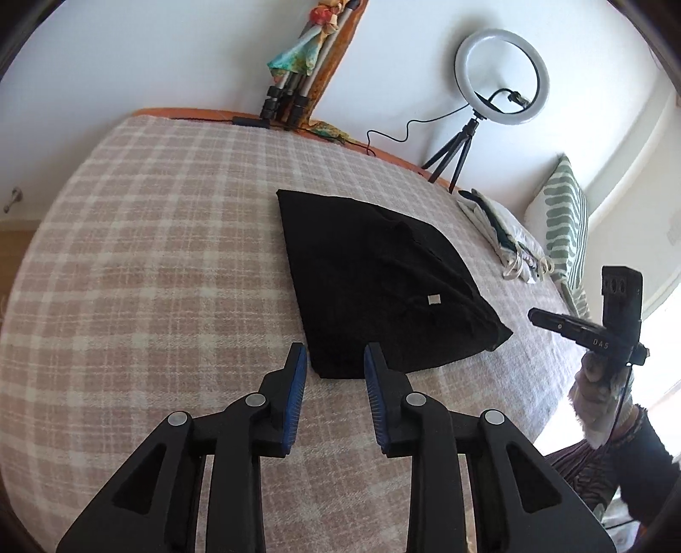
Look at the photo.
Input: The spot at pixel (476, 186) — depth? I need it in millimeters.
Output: 744 mm
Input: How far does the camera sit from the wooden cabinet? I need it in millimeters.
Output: I can't tell, because I don't see any wooden cabinet.
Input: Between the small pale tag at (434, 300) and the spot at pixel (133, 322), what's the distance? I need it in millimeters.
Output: 274 mm
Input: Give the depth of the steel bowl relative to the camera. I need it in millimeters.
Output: I can't spot any steel bowl.
